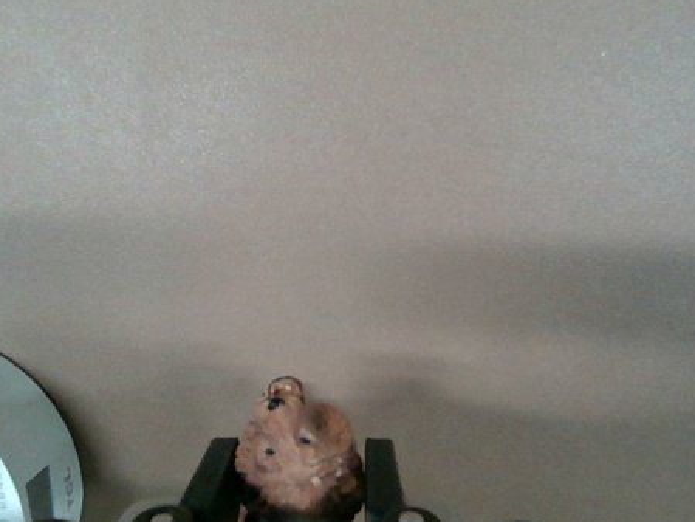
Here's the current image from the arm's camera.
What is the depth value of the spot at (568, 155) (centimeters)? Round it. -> That's 20 centimeters.
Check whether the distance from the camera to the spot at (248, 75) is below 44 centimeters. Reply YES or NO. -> YES
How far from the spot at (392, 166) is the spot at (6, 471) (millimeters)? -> 161 millimeters or so.
